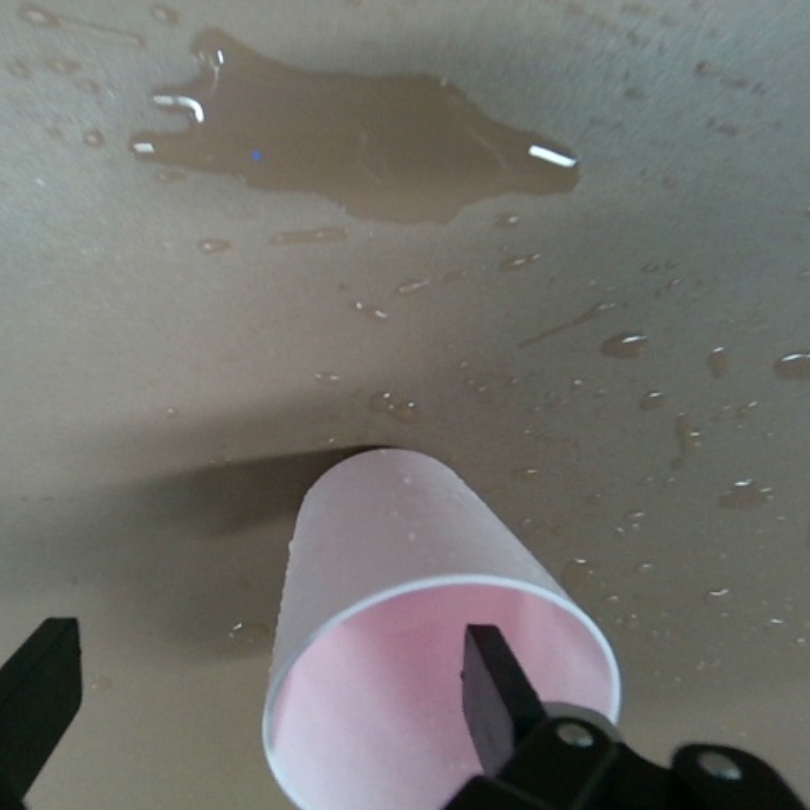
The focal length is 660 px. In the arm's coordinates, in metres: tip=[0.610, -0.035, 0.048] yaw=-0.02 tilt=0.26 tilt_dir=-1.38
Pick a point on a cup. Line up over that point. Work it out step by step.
Cup: at (404, 561)
Where the gripper would land: (273, 659)
Error right in the image ≈ 0.029 m
Error up in the image ≈ 0.038 m
Image right, in the arm's axes = (cos(yaw), sin(yaw)) = (cos(-0.02), sin(-0.02)) = (1.000, -0.020)
Image up, in the arm's axes = (-sin(yaw), cos(yaw)) = (0.020, 1.000)
Move = error right × image right + error up × image up = 0.029 × (1.000, -0.020) + 0.038 × (0.020, 1.000) = (0.030, 0.037) m
New position = tip + move = (0.610, -0.035) + (0.030, 0.037) = (0.640, 0.002) m
Length of the move = √(0.030² + 0.037²) = 0.048 m
Already lined up (within 0.02 m)? 0.048 ≥ 0.02, so no
